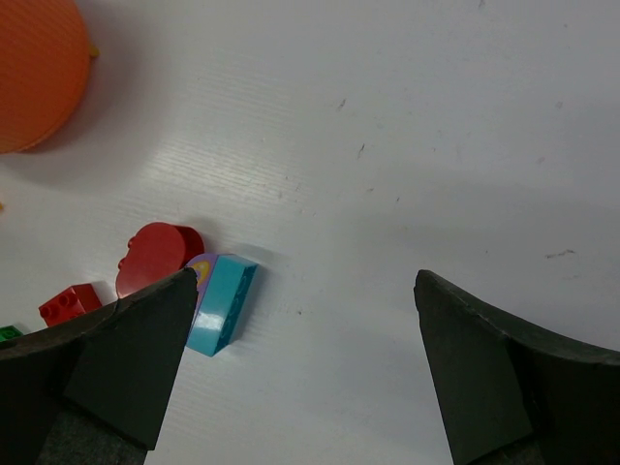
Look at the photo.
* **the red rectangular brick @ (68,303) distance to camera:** 268 mm
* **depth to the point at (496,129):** 260 mm
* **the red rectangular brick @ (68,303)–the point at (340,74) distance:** 255 mm
